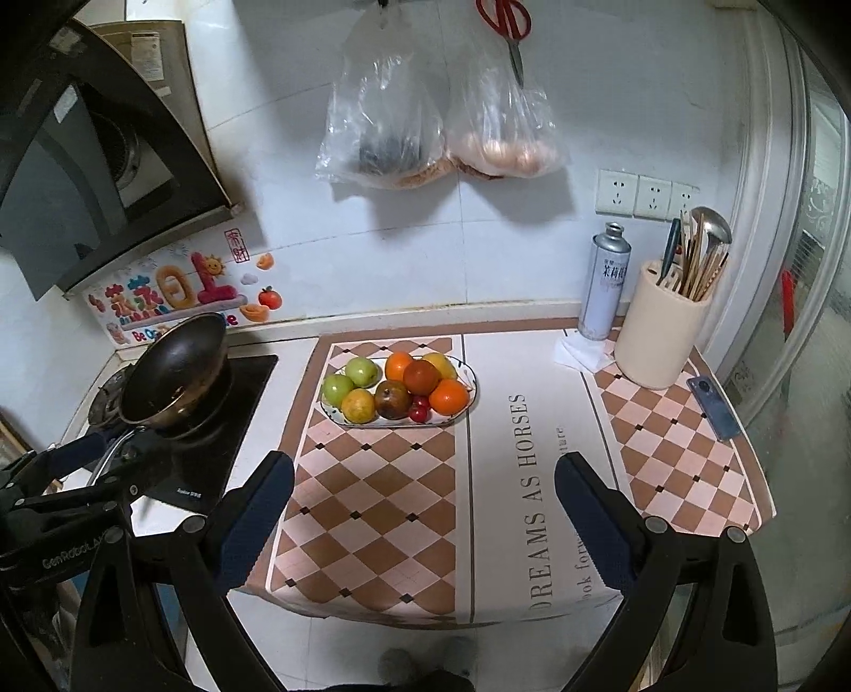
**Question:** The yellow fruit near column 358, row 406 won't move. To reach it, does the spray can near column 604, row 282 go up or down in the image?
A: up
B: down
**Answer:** B

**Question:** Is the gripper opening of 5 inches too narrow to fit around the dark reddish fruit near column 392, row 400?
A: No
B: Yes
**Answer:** A

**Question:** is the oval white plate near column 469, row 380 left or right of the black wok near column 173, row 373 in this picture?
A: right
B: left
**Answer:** A

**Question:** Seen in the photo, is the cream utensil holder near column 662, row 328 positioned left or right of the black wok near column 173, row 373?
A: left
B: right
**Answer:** B

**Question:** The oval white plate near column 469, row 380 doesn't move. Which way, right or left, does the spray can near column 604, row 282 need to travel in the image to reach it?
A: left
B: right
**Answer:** A

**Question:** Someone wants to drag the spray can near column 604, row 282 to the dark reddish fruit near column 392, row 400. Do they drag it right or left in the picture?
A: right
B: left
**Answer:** B

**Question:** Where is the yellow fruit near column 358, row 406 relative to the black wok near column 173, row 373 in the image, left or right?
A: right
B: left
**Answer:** A

